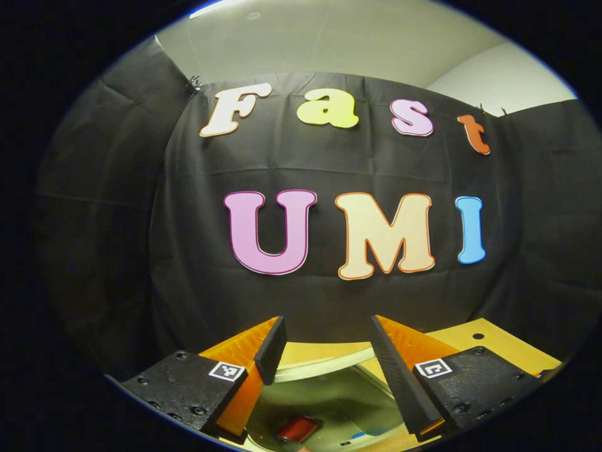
[request] Please report the distance between the lens and pixel <434, 228>. Give it in cm. A rough figure will do.
[reply] Maybe 57 cm.
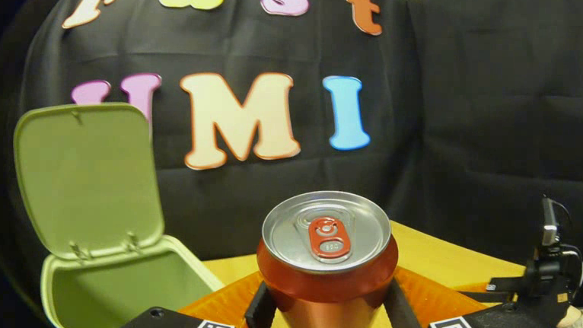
[request] Please report the distance between the lens and pixel <313, 54>. Give it in cm. A rough figure will do.
[reply] Maybe 75 cm.
